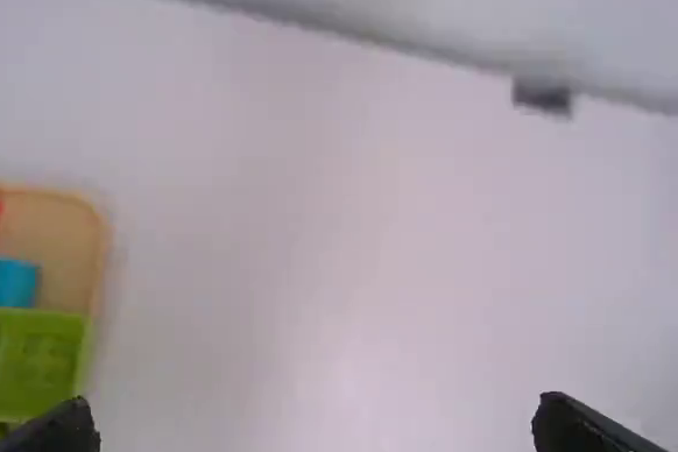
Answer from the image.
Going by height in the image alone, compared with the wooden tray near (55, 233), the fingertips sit lower.
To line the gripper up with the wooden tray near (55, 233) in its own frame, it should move 18.2 cm to the left and 5.3 cm down.
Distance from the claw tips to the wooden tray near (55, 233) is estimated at 29.1 cm.
